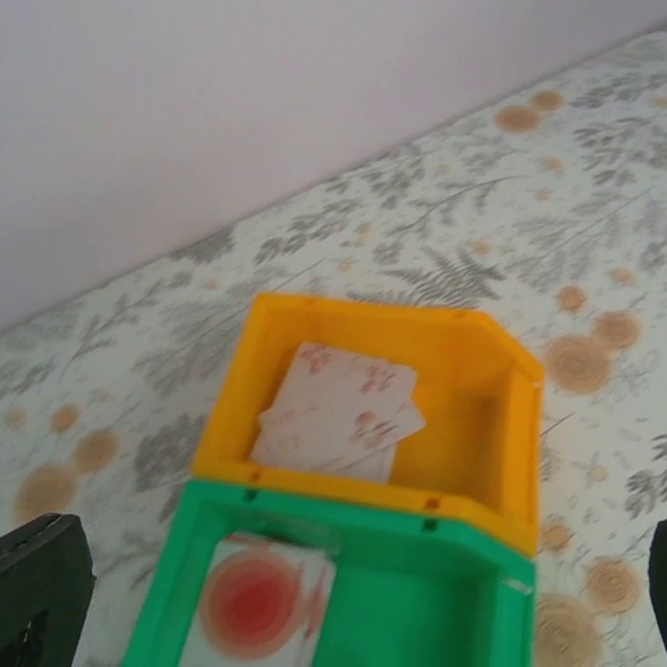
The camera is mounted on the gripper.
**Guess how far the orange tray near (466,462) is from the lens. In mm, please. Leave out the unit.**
375

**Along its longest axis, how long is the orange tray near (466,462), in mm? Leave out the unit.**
180

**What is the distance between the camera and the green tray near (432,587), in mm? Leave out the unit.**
335

